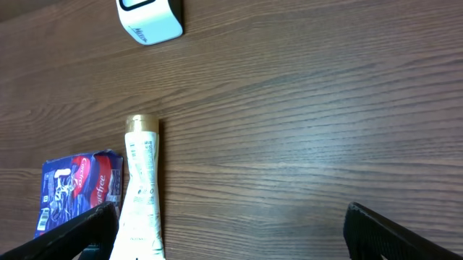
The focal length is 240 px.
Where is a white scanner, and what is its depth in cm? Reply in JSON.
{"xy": [150, 17], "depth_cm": 35.3}
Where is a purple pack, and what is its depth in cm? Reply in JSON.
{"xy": [82, 175], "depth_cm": 32.8}
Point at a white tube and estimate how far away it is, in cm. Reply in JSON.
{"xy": [139, 240], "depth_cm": 30.9}
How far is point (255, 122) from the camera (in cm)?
32.2
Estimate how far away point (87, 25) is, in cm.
48.4
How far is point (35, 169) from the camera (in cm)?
45.2
